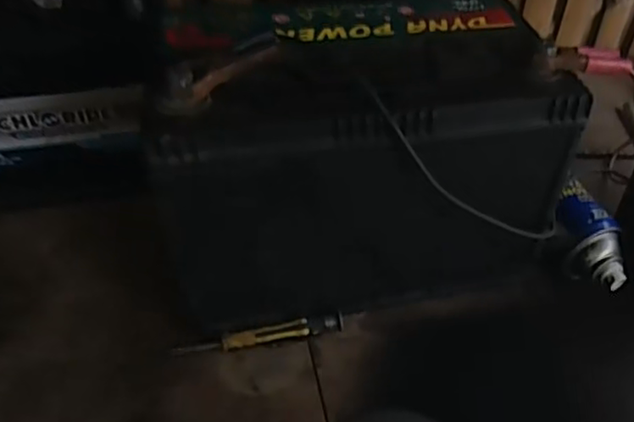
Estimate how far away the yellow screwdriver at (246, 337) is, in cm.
51.2
